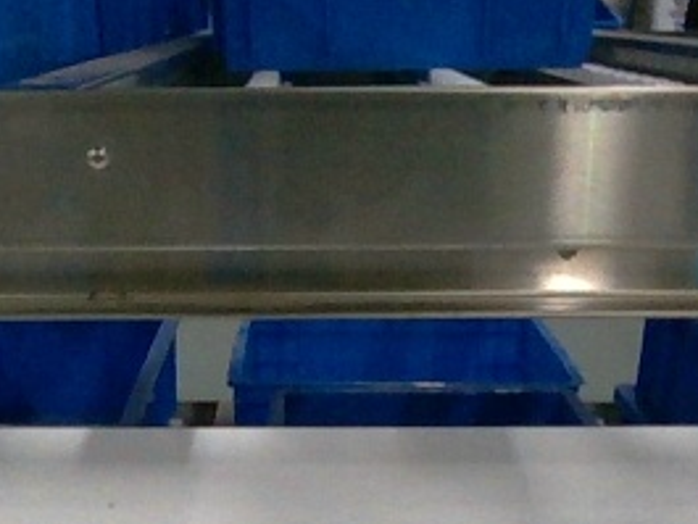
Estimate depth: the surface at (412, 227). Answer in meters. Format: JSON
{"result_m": 0.470}
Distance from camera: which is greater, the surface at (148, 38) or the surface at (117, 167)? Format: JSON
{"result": "surface at (148, 38)"}
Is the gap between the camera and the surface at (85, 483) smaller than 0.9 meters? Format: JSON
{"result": true}
